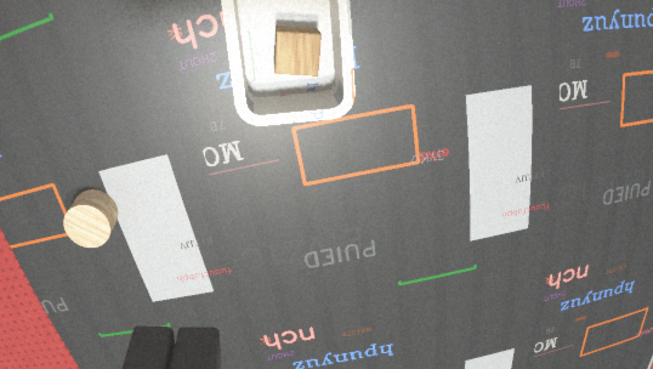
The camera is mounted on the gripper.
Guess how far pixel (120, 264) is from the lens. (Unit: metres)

0.404 metres

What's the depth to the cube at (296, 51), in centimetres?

31.5 centimetres

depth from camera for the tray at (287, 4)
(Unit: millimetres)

328 millimetres

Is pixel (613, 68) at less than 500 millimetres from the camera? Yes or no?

yes

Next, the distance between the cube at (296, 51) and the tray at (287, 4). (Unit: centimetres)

4.0 centimetres

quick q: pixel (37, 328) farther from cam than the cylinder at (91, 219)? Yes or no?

yes

